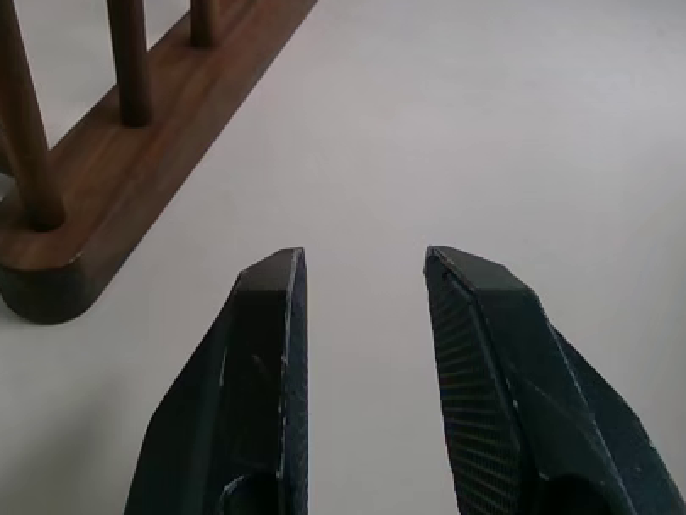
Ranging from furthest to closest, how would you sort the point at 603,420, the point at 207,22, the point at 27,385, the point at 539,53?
the point at 539,53 > the point at 207,22 > the point at 27,385 > the point at 603,420

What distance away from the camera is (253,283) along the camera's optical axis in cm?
8.5

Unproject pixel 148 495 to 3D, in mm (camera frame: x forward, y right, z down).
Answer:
(62, -18, 22)

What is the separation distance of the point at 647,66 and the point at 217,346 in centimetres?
22.7

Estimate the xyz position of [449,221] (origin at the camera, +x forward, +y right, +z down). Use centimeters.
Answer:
(18.2, 2.9, -1.0)

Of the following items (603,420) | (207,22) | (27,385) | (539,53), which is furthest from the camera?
(539,53)

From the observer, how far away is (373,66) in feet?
0.734

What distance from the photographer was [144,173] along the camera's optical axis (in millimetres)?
157

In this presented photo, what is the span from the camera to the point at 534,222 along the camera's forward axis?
186 millimetres

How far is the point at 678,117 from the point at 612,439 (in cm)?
19.6

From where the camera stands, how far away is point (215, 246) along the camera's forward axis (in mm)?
167

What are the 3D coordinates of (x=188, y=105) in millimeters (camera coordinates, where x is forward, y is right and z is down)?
(172, -41, -40)

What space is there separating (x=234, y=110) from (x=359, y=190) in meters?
0.048

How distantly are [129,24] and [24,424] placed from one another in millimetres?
87

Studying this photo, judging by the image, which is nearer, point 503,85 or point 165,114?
point 165,114

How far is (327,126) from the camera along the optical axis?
202mm

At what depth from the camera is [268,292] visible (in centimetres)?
8.2

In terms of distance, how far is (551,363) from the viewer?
71mm

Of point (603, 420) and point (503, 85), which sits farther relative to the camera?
point (503, 85)

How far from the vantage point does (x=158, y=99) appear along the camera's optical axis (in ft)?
0.558

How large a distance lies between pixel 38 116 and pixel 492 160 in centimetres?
12.9

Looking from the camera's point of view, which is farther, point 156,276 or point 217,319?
point 156,276

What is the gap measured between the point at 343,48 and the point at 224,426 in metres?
0.186
